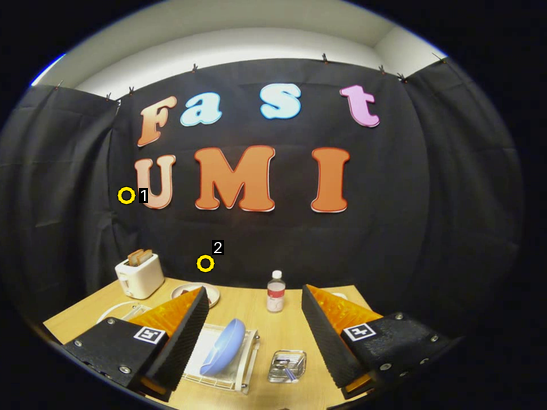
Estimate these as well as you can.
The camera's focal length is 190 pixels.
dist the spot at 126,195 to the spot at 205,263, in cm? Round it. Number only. 62
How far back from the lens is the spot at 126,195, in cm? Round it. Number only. 79
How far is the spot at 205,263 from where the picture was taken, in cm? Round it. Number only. 79
